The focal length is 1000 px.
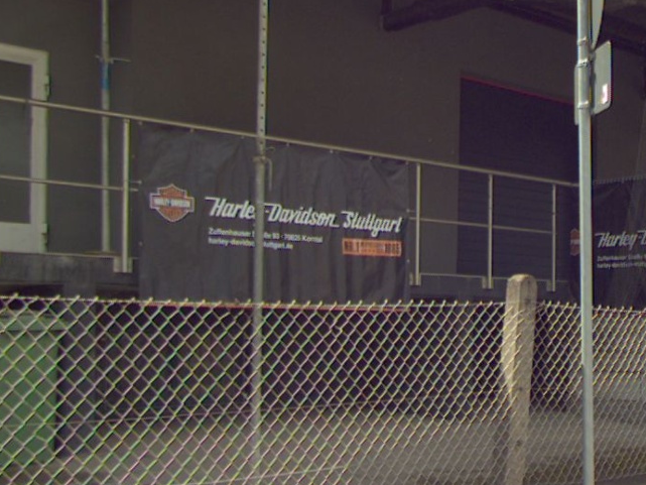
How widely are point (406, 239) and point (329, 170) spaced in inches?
41.4

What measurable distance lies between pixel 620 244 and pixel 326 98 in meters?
3.54

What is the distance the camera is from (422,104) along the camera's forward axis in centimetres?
1198

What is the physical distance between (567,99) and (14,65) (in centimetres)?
720

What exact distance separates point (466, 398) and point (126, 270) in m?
5.28

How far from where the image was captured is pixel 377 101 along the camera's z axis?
456 inches

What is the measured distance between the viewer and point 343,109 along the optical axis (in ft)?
37.2

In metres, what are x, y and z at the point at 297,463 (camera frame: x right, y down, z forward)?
(-0.18, 1.57, 7.38)

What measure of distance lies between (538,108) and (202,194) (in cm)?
680

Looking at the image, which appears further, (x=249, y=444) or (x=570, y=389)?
(x=570, y=389)

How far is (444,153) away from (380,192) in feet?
9.76

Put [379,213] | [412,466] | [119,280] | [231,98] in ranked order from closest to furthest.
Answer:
[412,466]
[119,280]
[379,213]
[231,98]

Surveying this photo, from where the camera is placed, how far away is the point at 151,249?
802 cm

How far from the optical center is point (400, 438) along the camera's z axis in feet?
28.6

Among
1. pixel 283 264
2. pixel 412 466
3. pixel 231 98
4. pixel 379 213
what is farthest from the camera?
pixel 231 98

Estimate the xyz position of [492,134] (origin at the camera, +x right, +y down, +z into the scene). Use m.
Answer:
(2.25, -1.36, 13.09)

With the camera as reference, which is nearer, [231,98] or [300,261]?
[300,261]

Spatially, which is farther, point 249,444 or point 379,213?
point 379,213

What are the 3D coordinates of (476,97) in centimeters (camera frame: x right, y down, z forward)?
(201, -181, 1299)

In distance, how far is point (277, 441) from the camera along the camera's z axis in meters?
8.38

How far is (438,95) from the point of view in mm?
12160

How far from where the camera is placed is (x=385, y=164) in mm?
9486

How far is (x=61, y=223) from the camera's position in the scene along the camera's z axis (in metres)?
9.91
